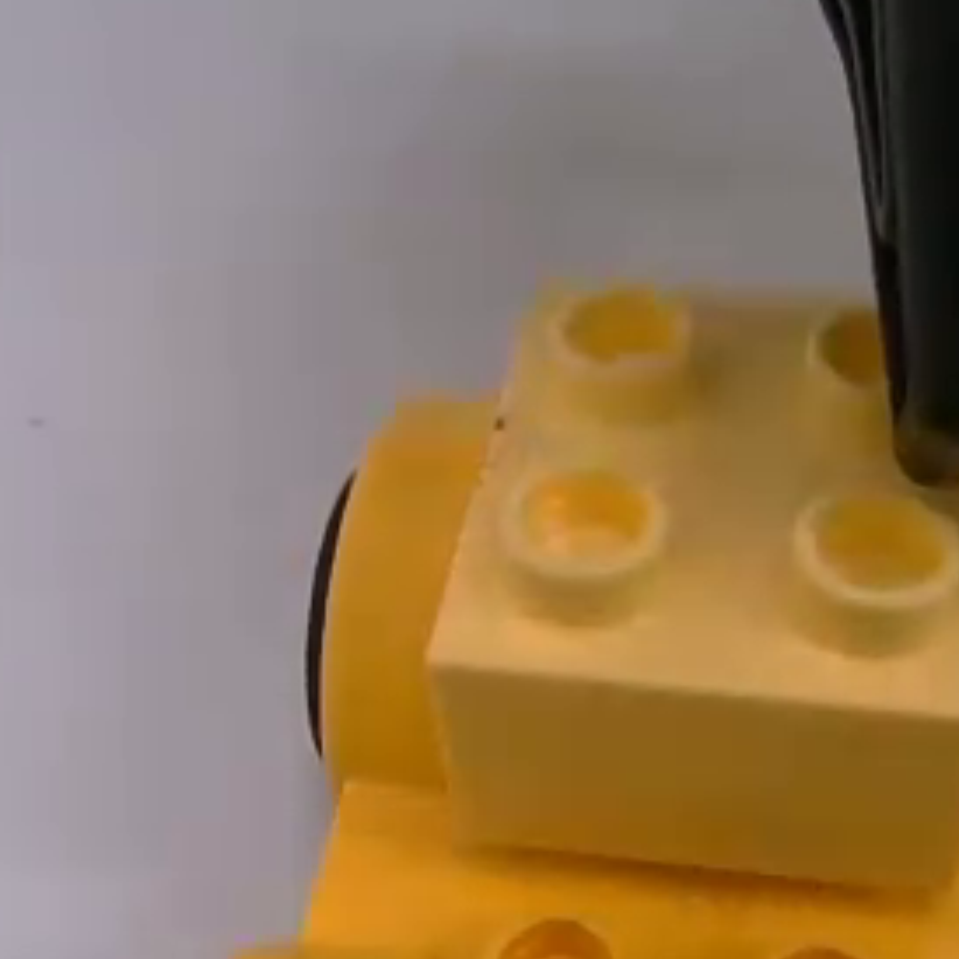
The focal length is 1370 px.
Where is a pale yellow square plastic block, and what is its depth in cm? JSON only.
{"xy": [708, 775], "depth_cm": 8.1}
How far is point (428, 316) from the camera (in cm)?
15.4
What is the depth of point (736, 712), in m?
0.077
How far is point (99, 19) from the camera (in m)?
0.193
